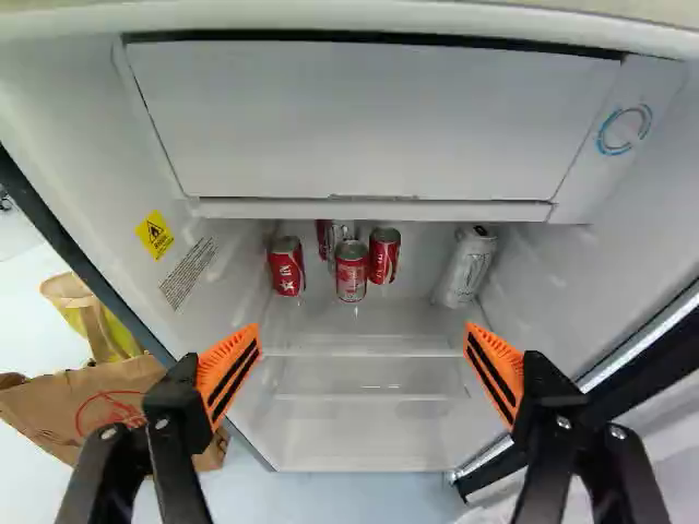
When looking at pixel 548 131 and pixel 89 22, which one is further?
pixel 548 131

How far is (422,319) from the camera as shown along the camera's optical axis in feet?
2.084

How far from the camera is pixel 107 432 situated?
0.100m

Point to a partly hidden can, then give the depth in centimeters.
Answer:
(324, 238), 48.6 centimeters

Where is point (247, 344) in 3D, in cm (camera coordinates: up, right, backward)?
(-4.5, -7.1, -16.4)

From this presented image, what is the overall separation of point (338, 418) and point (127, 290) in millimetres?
551

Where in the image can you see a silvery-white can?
(469, 265)

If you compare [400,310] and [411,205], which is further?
[400,310]

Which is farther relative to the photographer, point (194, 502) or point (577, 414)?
point (577, 414)

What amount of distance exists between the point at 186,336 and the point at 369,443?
0.515 metres

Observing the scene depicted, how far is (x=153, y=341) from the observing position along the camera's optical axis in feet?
0.778

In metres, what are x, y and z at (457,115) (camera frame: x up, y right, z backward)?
(0.113, 0.069, -0.185)

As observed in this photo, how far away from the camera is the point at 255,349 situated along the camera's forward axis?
176mm

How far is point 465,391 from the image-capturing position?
1.754ft

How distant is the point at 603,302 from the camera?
244 mm

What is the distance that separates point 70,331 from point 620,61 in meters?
1.343

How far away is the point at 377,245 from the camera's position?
18.13 inches

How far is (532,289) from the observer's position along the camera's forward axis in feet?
1.120

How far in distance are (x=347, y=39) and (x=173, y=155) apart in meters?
0.153
